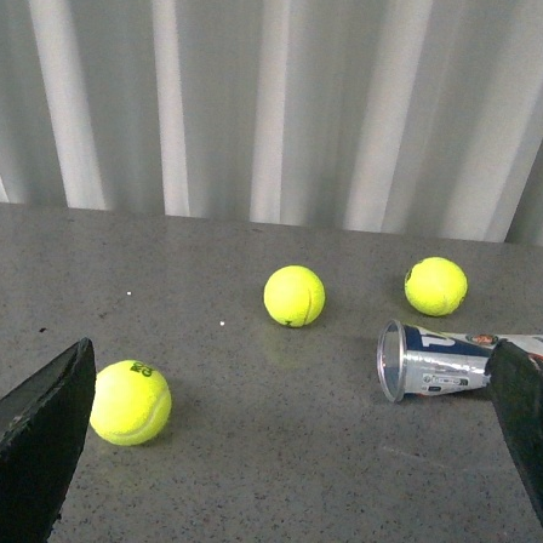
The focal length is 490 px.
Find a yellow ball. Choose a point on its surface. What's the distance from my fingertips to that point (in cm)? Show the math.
Where the fingertips would meet: at (286, 361), depth ~ 10.2 cm
Yellow ball: at (132, 400), depth ~ 36.5 cm
Forward = object depth - fingertip depth = 36.5 - 10.2 = 26.3 cm
Right of the fingertips ~ -9.3 cm
Down from the fingertips ~ 8.6 cm
Distance = sqrt(forward**2 + right**2 + down**2) = sqrt(26.3**2 + (-9.3)**2 + 8.6**2) = 29.2 cm
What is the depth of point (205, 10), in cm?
60.1
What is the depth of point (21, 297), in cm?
55.7
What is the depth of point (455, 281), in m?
0.543
